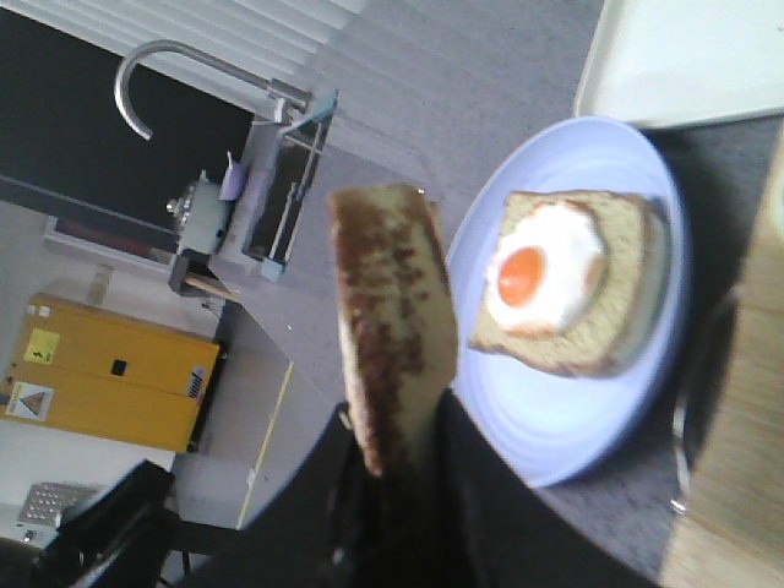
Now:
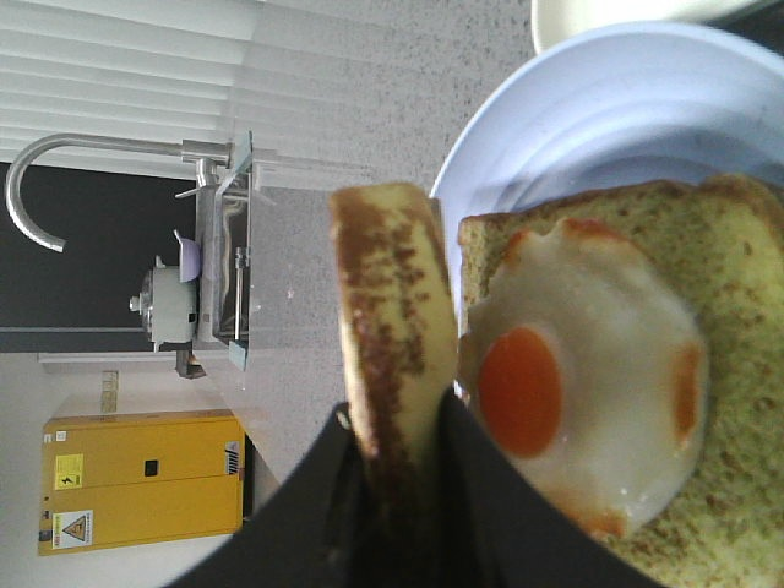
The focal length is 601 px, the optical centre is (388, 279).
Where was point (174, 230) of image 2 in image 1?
[228, 152]
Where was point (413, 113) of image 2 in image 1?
[491, 122]
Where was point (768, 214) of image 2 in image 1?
[642, 211]
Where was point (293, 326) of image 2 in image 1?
hidden
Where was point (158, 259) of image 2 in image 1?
[204, 172]
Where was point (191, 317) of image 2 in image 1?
[219, 233]
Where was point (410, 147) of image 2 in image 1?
[483, 143]
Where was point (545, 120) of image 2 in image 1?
[571, 150]
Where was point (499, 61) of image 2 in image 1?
[556, 109]
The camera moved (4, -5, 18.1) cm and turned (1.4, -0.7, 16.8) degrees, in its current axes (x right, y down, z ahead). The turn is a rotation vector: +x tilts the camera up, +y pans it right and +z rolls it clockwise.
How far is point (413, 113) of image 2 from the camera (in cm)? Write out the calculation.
Same point in image 1: (491, 122)
Lens distortion: small
Without the rotation = (491, 122) rotated by (-1.4, 0.7, -16.8) degrees = (450, 113)
Parallax in x = 450 − 413 = 37 px
Pixels from centre = 450 − 388 = 62 px
Depth = (focal length × move right − pixels from centre × move ahead) ÷ parallax = (601 × 4 − 62 × 18.1) ÷ 37 = (2404 − 1122.2) ÷ 37 = 1281.8 ÷ 37 = 34.6 cm
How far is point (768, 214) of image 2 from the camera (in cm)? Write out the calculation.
Same point in image 1: (642, 211)
Lens distortion: small
Without the rotation = (642, 211) rotated by (-1.4, 0.7, -16.8) degrees = (621, 154)
Parallax in x = 621 − 768 = -147 px
Pixels from centre = 621 − 388 = 233 px
Depth = (focal length × move right − pixels from centre × move ahead) ÷ parallax = (601 × 4 − 233 × 18.1) ÷ (-147) = (2404 − 4217.3) ÷ (-147) = -1813.3 ÷ (-147) = 12.3 cm
